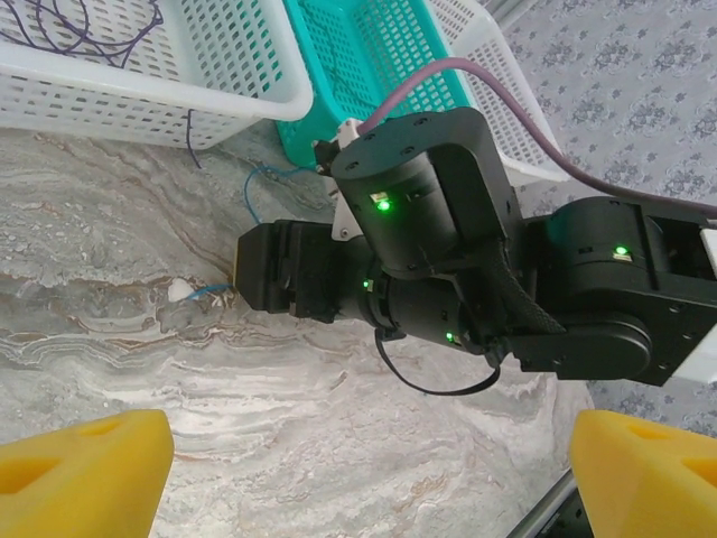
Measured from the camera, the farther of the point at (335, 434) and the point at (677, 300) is the point at (335, 434).
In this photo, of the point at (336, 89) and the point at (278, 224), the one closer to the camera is the point at (278, 224).
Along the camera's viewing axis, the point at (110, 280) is 29 cm out.
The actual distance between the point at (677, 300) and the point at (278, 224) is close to 22 cm.
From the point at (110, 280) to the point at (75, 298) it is 2 cm.
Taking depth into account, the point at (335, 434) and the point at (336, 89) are 40 cm apart.
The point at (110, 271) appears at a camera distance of 29 cm.
